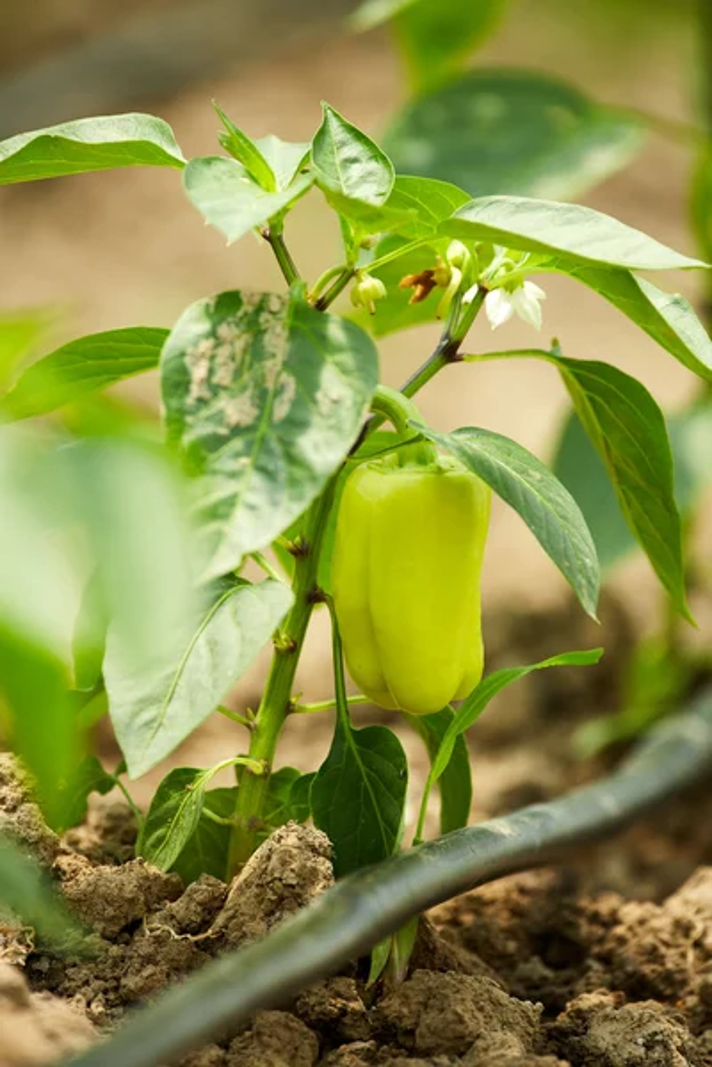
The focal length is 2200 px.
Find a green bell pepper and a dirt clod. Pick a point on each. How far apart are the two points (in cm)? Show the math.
Green bell pepper: pixel (412, 577), depth ≈ 83.3 cm
Dirt clod: pixel (458, 1016), depth ≈ 81.3 cm
Difference in the image plane ≈ 16.3 cm
Depth difference = 83.3 - 81.3 = 2.0 cm
Total distance = √(difference in the image plane² + depth difference²) = √(16.3² + 2.0²) = 16.4 cm
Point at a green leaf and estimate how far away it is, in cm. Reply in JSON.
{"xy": [262, 409], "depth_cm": 74.3}
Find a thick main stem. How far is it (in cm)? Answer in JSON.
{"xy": [278, 687], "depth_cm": 86.6}
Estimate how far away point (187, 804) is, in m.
0.857
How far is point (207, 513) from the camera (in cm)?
71.1
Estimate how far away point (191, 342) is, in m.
0.754
